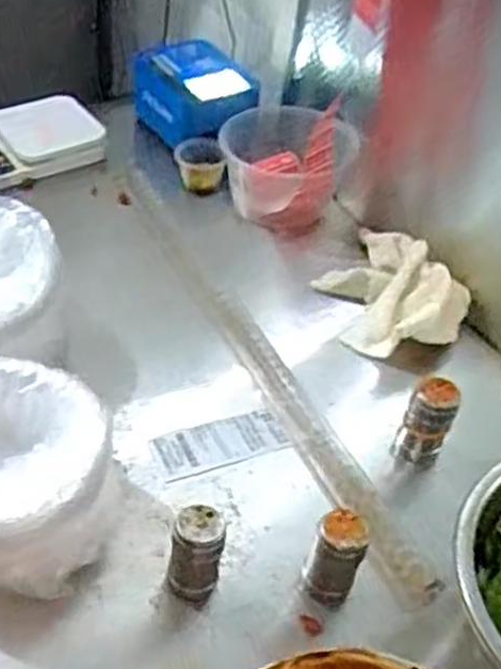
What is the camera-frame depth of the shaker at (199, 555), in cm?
64.7
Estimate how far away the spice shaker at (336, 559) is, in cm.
64.0
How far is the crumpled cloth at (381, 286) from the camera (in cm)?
89.2
